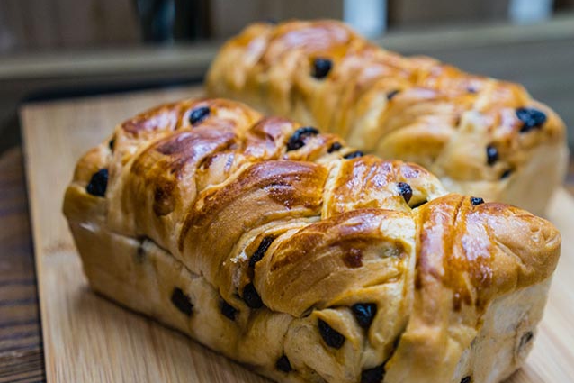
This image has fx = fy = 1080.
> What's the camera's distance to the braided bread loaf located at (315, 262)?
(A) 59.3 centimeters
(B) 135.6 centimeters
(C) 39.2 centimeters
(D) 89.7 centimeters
(C)
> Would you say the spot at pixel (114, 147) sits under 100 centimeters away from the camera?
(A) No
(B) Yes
(B)
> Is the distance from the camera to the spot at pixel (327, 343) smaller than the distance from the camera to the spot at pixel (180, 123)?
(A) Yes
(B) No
(A)
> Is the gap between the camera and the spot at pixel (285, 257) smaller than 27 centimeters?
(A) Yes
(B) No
(B)
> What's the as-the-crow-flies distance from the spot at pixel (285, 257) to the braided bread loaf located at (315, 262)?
1.2 centimeters
